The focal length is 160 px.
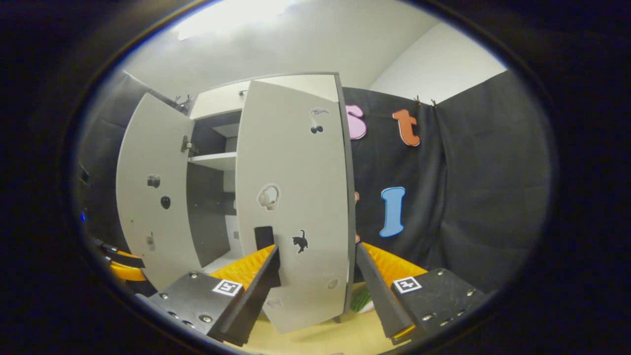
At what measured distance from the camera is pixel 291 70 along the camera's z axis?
1.69 metres

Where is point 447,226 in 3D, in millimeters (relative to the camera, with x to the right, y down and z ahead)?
(872, 341, 738)

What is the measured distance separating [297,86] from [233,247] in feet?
2.65

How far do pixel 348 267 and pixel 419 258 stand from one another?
0.80 meters

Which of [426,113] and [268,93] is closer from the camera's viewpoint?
[268,93]

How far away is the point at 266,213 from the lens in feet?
0.98

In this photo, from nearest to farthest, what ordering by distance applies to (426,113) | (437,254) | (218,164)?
(218,164)
(437,254)
(426,113)

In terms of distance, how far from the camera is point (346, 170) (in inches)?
15.33

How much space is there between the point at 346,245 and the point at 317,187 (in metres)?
0.19

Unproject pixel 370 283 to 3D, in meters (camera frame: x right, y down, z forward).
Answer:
(0.043, 0.091, 0.094)

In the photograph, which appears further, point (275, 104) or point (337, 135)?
point (337, 135)

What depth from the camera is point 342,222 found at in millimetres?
379

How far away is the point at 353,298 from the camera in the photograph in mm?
555

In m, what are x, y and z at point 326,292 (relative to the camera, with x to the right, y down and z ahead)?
(0.028, 0.353, 0.340)

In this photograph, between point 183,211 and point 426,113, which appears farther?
point 426,113

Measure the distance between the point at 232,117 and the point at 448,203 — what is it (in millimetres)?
1270

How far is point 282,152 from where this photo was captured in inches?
12.67

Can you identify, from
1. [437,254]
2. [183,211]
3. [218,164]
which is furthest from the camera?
[437,254]

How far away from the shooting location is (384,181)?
0.78 meters

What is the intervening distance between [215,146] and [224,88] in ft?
0.91

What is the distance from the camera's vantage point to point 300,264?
12.74 inches

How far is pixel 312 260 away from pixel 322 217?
0.409 ft

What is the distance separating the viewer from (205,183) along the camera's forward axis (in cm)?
49.3
